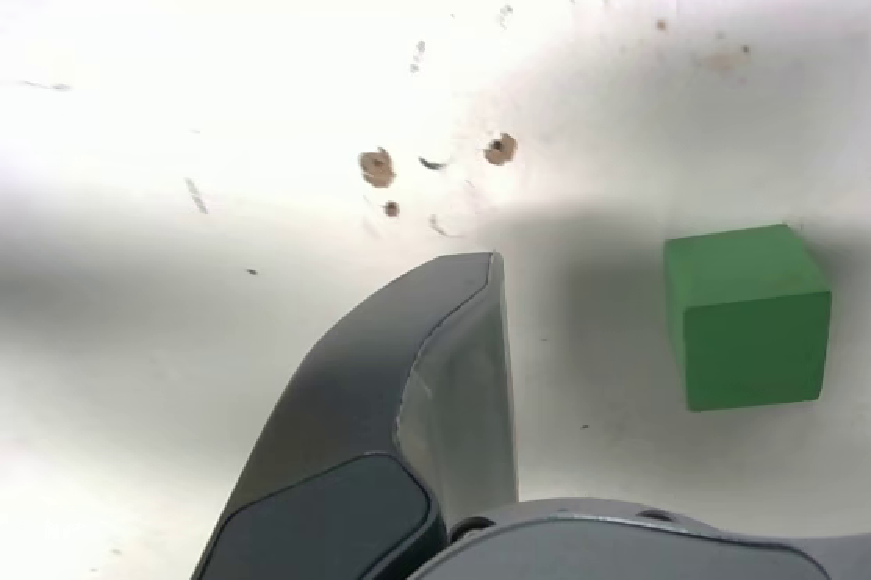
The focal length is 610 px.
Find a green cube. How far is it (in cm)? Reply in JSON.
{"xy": [748, 316], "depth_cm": 16.8}
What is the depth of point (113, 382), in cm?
25.7
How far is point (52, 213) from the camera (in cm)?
21.2
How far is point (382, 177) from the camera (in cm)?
19.6
